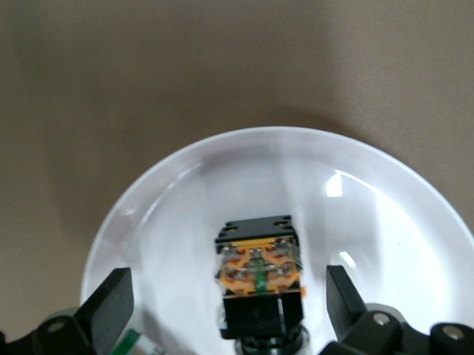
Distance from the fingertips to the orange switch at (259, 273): 4 cm.
